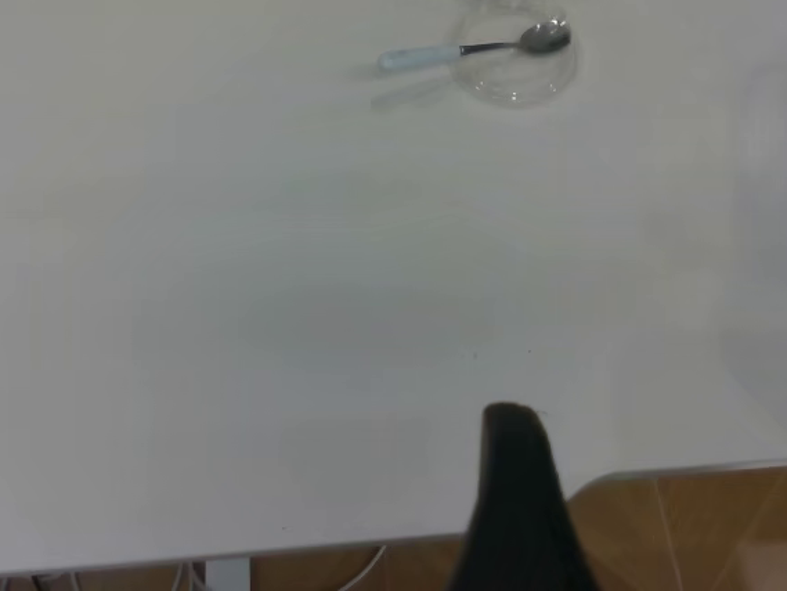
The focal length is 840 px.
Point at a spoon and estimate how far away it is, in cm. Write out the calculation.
Location: (544, 38)
Edges: (381, 69), (570, 33)
Size in pixels = sqrt((570 - 381)^2 + (69 - 33)^2) = 192 px
Physical size ≈ 13.0 cm
Distance = focal length * physical size / size in pixels = 840 * 13.0 / 192 = 56.9 cm
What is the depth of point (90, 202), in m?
0.530
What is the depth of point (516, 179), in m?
0.534
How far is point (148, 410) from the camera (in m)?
0.474
